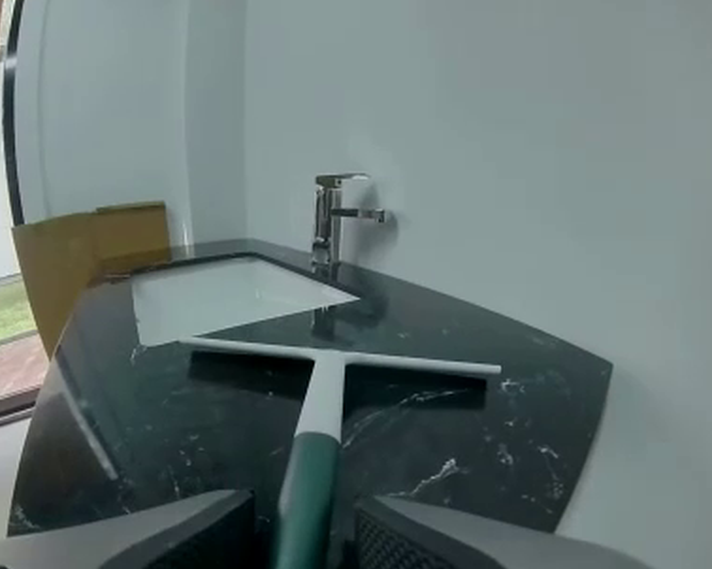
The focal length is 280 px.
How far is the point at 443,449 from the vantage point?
14.7cm

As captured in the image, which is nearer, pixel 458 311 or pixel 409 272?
pixel 458 311

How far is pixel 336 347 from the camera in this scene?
253 millimetres

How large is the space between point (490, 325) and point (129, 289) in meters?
0.57

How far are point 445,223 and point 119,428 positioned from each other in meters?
0.48

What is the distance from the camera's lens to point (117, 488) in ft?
0.28

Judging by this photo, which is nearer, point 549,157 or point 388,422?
point 388,422

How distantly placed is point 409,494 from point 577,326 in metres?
0.34

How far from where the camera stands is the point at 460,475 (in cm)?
12.9

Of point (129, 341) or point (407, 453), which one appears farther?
point (129, 341)

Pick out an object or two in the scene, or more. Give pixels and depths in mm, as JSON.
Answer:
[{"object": "green handle", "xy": [309, 443], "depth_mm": 98}]

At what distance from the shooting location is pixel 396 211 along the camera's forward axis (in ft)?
1.74

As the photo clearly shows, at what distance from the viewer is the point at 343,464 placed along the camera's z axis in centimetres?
12.9

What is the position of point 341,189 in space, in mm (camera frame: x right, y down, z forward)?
(-27, -203, 617)

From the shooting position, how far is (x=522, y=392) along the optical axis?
0.695 feet

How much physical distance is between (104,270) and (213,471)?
0.72m

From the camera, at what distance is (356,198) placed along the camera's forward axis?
0.60 m

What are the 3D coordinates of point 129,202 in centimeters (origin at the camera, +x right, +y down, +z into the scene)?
(-93.3, -40.1, 100.4)
